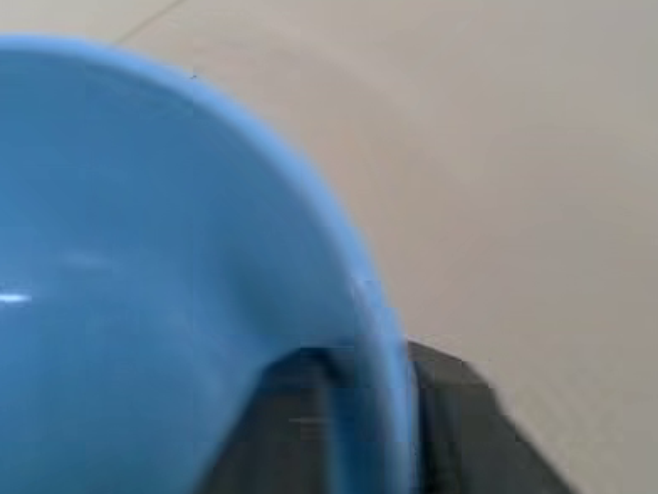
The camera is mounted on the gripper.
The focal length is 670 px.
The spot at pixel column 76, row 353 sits 0.121m from the camera.
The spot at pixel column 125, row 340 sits 0.119m from the camera.
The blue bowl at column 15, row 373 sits 0.123m from the camera.
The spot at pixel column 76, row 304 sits 0.122m from the camera.
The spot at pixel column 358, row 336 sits 0.083m from the camera.
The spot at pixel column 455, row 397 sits 0.072m from the camera.
